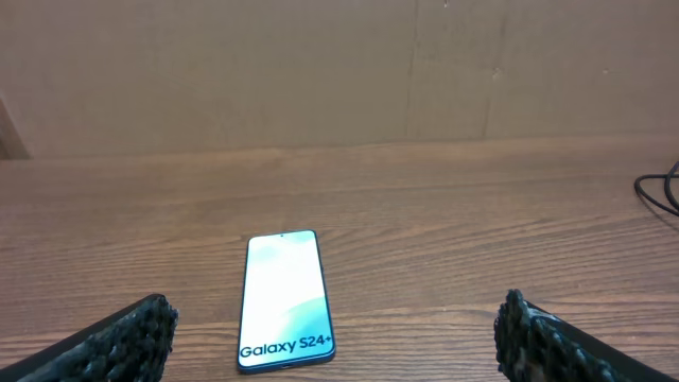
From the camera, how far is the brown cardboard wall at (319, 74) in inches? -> Around 22 inches
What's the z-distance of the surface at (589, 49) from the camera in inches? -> Around 22 inches
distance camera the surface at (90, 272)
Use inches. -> Around 14 inches
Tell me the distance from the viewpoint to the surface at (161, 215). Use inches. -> Around 17 inches
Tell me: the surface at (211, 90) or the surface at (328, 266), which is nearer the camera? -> The surface at (328, 266)
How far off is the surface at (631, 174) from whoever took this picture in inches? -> Around 20 inches
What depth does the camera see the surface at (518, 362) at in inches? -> Around 4 inches
